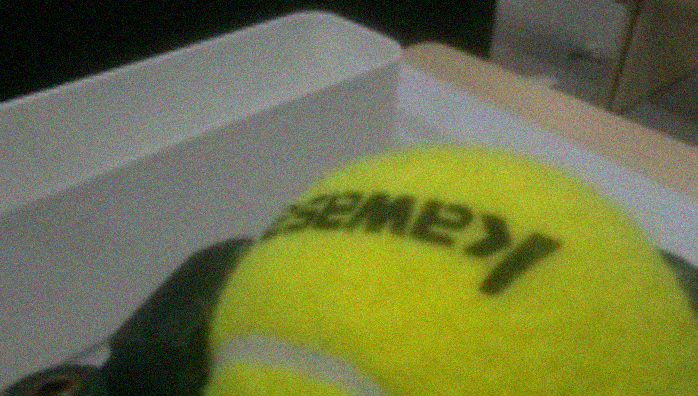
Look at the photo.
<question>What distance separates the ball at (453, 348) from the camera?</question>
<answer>approximately 0.046 m</answer>
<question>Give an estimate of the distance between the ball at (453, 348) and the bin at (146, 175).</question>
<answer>approximately 0.218 m</answer>
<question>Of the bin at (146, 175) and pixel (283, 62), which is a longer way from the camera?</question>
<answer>pixel (283, 62)</answer>
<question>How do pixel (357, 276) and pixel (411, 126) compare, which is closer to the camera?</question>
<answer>pixel (357, 276)</answer>
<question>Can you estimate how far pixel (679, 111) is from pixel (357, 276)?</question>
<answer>approximately 1.958 m</answer>
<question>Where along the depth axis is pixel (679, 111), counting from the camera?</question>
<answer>approximately 1.671 m</answer>
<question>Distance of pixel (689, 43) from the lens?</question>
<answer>approximately 1.736 m</answer>
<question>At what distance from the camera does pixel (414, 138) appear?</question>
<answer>approximately 0.412 m</answer>
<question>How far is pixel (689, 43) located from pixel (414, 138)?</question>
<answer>approximately 1.773 m</answer>
